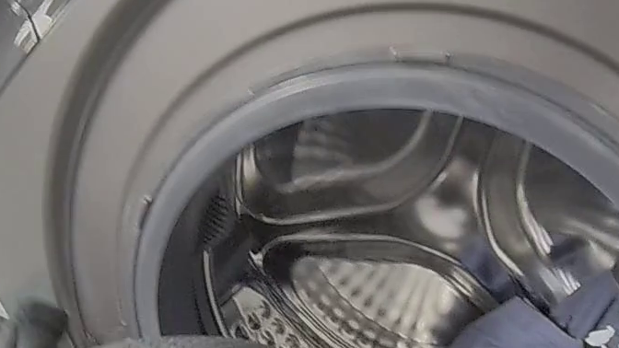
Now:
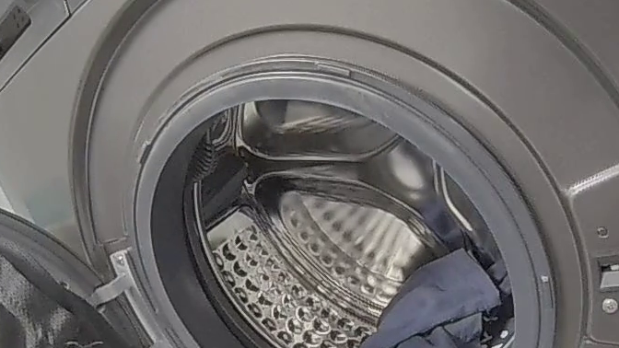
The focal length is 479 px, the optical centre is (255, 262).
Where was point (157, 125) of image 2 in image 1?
[160, 172]
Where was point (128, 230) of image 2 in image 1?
[127, 318]
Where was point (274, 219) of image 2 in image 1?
[287, 292]
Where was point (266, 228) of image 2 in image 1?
[280, 303]
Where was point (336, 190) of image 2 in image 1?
[356, 249]
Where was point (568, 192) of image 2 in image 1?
out of view
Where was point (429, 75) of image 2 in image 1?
[554, 52]
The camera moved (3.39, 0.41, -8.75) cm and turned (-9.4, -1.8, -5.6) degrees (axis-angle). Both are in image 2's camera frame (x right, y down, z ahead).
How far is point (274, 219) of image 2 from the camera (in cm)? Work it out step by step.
Match in image 1: (287, 292)
Lens distortion: small
Corrected for the turn = (287, 292) rotated by (9.4, 1.8, 5.6) degrees = (303, 217)
Disparity in x = 303 - 274 = 29 px
Pixels from centre = 303 - 255 = 48 px
Depth = (focal length * move right - pixels from centre * move ahead) / disparity = (479 * 3.39 - 48 * (-8.75)) / 29 = (1623.81 - (-420)) / 29 = 2043.81 / 29 = 70.5 cm
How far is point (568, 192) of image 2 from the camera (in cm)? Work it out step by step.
Match in image 1: out of view, so can't triangulate
Depth by eye: about 20.2 cm
